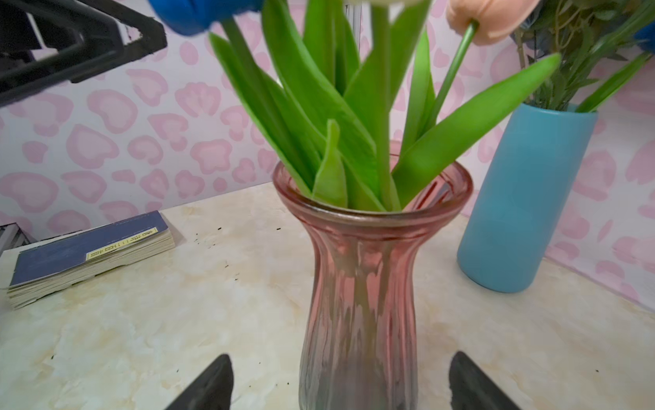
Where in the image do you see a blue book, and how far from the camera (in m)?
(87,250), 0.408 m

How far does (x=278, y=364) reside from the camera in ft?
0.887

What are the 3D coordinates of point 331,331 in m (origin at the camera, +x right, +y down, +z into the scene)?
(0.003, 0.068, 0.149)

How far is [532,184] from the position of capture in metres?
0.273

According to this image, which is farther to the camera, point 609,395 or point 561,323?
point 561,323

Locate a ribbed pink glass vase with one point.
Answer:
[359, 307]

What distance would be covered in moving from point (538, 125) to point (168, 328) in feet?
1.483

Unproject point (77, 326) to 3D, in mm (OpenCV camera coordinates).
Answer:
(-291, 134, 316)

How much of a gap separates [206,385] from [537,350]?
346 mm

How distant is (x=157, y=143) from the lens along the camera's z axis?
575 millimetres

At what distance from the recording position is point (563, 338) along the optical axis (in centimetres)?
28.2

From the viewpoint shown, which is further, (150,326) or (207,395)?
(150,326)

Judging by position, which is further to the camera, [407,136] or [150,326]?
[150,326]

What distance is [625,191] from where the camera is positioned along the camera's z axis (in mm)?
331

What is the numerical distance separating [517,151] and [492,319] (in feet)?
0.614

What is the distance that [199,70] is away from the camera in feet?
1.865

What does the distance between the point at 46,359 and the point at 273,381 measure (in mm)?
242

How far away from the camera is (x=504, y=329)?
29.4 cm

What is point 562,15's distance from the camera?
24.7 cm
